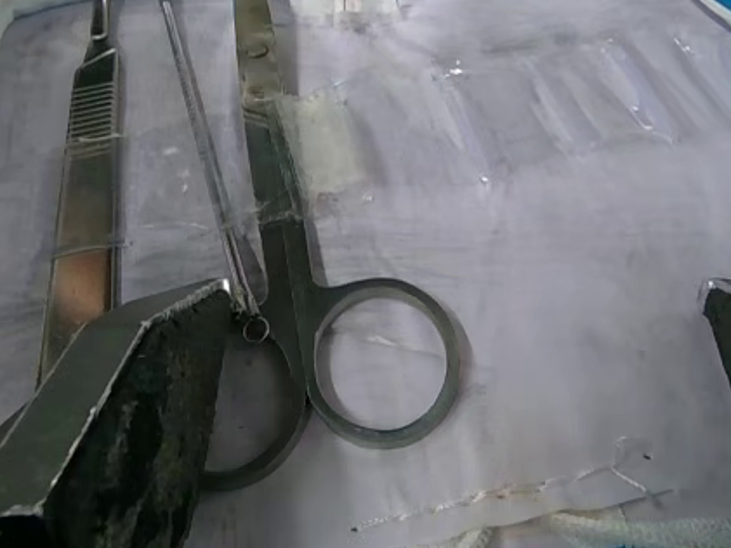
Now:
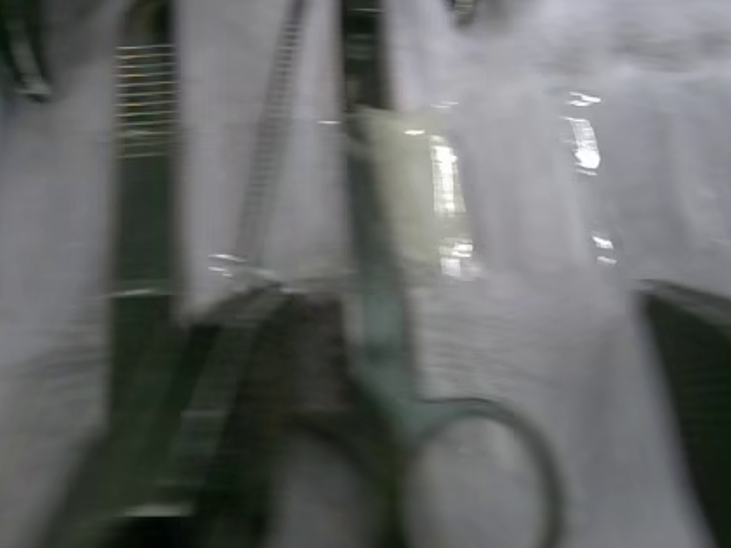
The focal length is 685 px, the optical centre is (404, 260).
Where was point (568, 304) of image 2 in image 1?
[459, 217]
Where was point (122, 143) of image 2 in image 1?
[71, 150]
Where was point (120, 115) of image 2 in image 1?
[72, 132]
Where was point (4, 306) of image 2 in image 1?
out of view
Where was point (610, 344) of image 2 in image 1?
[499, 241]
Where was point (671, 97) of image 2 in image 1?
[534, 77]
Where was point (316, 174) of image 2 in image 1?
[236, 152]
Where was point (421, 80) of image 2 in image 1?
[323, 86]
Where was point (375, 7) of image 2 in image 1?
[284, 46]
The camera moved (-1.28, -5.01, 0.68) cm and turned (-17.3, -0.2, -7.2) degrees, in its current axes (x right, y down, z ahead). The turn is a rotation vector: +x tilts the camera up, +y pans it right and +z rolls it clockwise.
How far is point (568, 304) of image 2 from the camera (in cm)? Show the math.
Same point in image 1: (459, 217)
Lens distortion: small
Corrected for the turn = (459, 217) rotated by (17.3, 0.2, 7.2) degrees = (484, 7)
Parallax in y = 7 - 304 = -297 px
Pixels from centre = 7 - 260 = -253 px
Depth = (focal length × move down - pixels from centre × move ahead) / parallax = (685 × (-5.01) - (-253) × 0.68) / (-297) = (-3431.85 - (-172.04)) / (-297) = -3259.81 / (-297) = 11.0 cm
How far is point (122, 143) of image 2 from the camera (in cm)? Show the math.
Same point in image 1: (71, 150)
Lens distortion: small
Corrected for the turn = (71, 150) rotated by (17.3, 0.2, 7.2) degrees = (69, -127)
Parallax in y = -127 - 143 = -270 px
Pixels from centre = -127 - 260 = -387 px
Depth = (focal length × move down - pixels from centre × move ahead) / parallax = (685 × (-5.01) - (-387) × 0.68) / (-270) = (-3431.85 - (-263.16)) / (-270) = -3168.69 / (-270) = 11.7 cm
